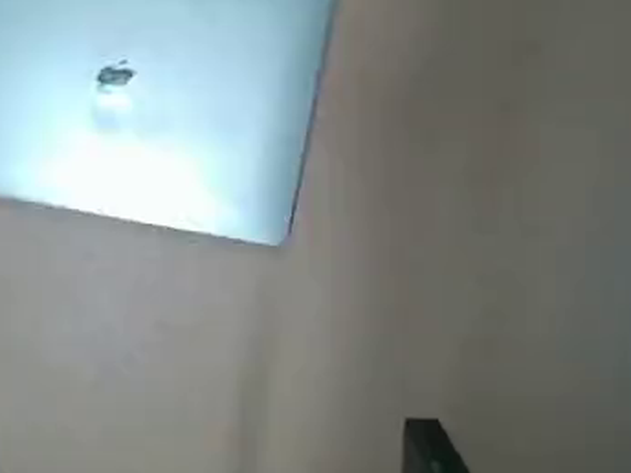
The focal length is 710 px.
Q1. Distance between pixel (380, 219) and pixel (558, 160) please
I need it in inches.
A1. 5.9

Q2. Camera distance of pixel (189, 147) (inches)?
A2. 21.4

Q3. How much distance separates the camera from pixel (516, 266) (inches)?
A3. 24.2

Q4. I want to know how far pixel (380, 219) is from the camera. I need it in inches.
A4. 23.2

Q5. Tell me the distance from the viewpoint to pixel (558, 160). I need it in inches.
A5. 23.4

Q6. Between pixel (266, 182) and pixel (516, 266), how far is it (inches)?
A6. 8.7

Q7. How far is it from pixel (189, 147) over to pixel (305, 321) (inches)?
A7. 6.9

